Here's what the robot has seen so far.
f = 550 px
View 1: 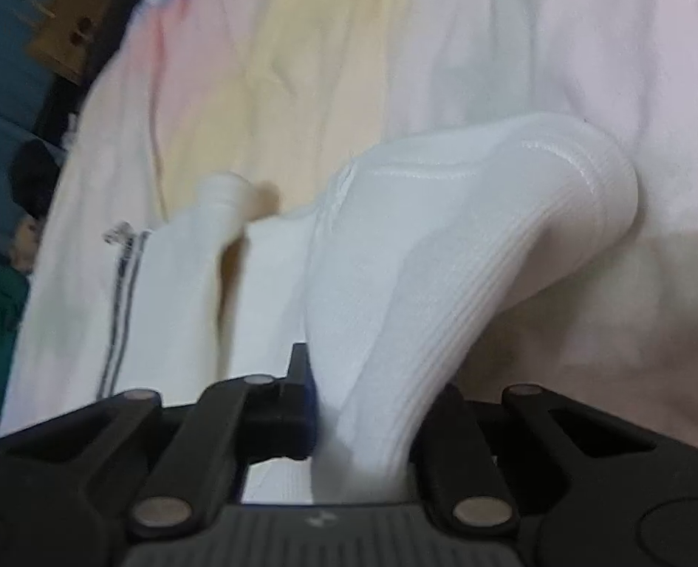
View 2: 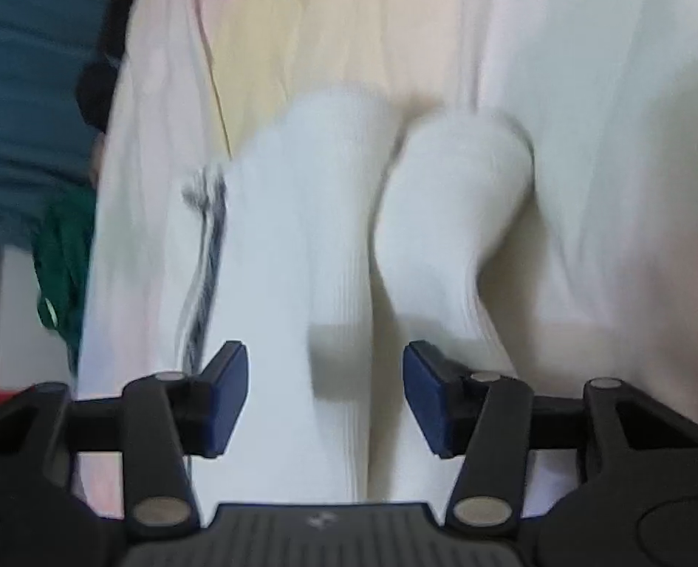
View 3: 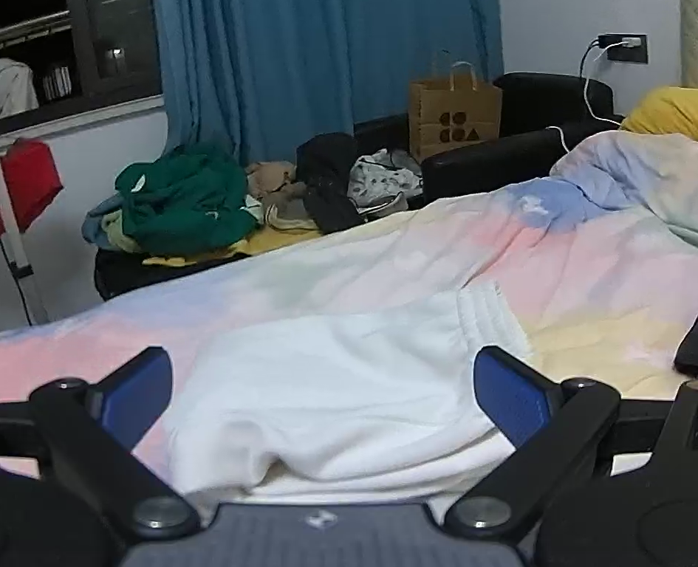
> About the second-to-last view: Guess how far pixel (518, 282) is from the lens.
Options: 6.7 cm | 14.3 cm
14.3 cm
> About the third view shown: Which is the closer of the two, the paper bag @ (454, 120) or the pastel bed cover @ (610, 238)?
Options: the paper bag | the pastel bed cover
the pastel bed cover
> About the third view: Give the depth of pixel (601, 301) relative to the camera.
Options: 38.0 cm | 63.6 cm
63.6 cm
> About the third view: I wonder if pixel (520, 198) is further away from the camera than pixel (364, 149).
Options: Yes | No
No
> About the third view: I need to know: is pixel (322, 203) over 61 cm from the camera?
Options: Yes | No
Yes
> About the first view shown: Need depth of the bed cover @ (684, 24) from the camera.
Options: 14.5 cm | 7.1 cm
14.5 cm
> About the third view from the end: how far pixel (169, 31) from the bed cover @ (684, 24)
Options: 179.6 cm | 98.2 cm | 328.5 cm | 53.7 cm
53.7 cm
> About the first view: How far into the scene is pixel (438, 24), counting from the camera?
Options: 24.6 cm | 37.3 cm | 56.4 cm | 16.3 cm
24.6 cm
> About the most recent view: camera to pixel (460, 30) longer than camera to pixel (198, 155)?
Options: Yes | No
Yes
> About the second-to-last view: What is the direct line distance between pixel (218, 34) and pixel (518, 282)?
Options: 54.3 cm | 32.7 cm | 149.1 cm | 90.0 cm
32.7 cm
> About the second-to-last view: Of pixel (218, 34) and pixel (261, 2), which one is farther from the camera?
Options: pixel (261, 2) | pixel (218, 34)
pixel (218, 34)
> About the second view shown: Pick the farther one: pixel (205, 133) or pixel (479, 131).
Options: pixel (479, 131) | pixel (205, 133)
pixel (205, 133)
